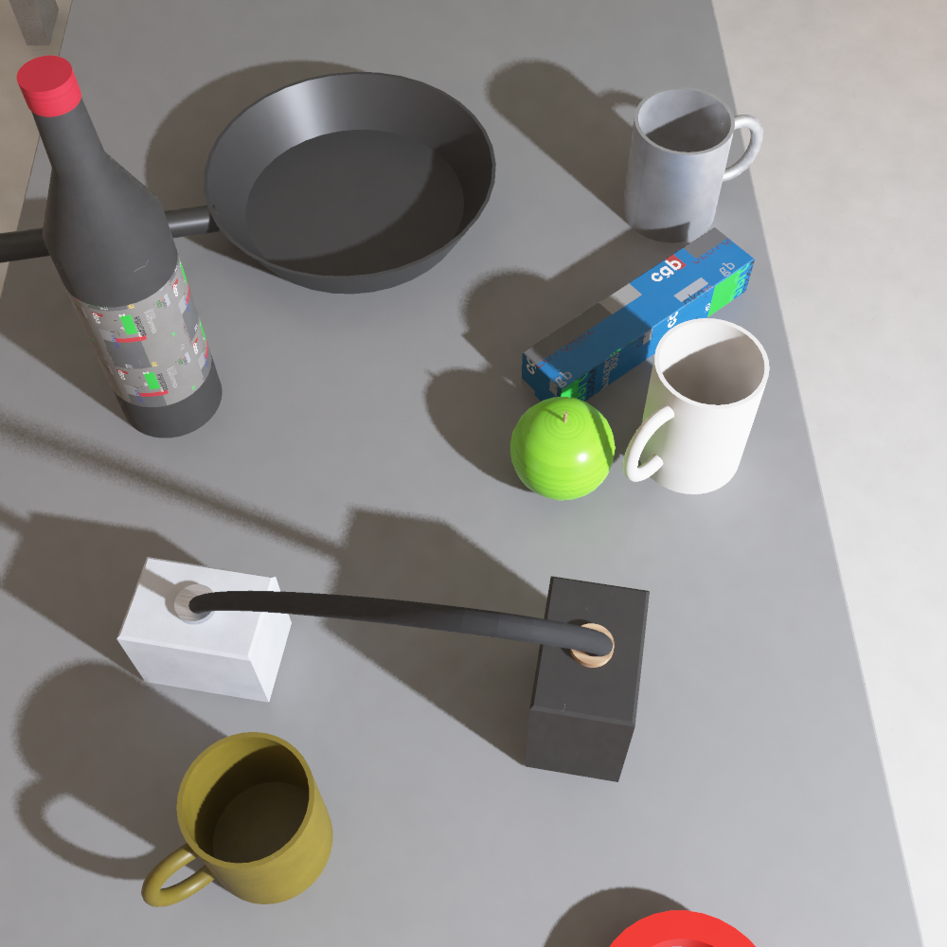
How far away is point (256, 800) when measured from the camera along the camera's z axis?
0.72 metres

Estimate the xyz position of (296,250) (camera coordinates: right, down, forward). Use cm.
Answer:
(-14.6, -18.5, 96.3)

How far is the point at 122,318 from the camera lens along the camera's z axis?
753mm

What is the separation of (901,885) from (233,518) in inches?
19.56

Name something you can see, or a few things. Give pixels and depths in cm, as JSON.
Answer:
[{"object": "bottle", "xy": [119, 265], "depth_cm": 71.4}]

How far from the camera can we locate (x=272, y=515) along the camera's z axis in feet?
2.73

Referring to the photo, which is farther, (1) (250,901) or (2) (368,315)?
(2) (368,315)

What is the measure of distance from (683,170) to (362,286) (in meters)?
0.27

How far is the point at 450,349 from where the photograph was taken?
2.988ft

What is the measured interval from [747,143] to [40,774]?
1667mm

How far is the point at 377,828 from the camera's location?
71.4cm

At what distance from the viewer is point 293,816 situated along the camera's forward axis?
0.71 metres

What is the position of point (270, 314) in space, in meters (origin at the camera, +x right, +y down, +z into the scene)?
(-0.163, -0.127, 0.932)

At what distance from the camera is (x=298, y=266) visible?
3.128ft

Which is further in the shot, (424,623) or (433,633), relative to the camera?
(433,633)

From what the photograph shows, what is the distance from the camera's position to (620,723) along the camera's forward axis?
641mm

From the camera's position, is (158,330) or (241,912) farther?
(158,330)

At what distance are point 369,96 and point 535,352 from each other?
1.067 feet
